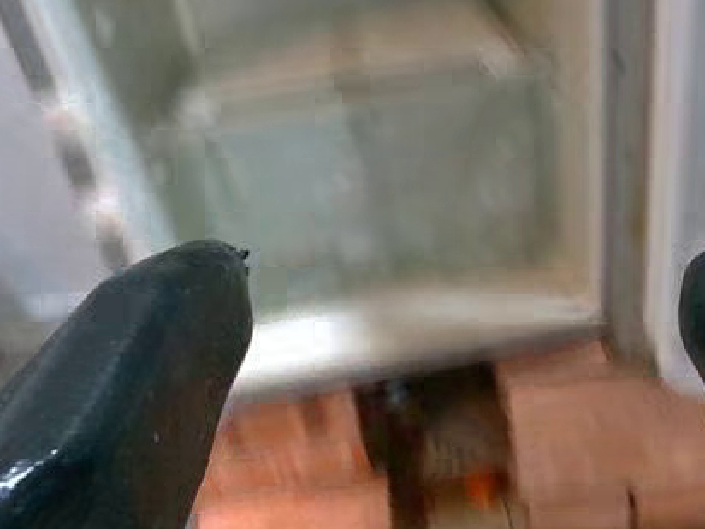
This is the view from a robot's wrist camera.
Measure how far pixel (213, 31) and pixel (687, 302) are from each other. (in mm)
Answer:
809 millimeters.
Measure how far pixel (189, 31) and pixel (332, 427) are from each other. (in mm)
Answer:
477 millimeters.
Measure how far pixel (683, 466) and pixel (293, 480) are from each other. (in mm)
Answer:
395 millimeters.
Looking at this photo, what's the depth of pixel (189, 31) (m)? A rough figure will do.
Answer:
0.82 meters.
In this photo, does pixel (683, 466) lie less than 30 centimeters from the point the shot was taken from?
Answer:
No.
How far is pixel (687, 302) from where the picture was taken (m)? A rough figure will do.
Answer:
0.10 meters.
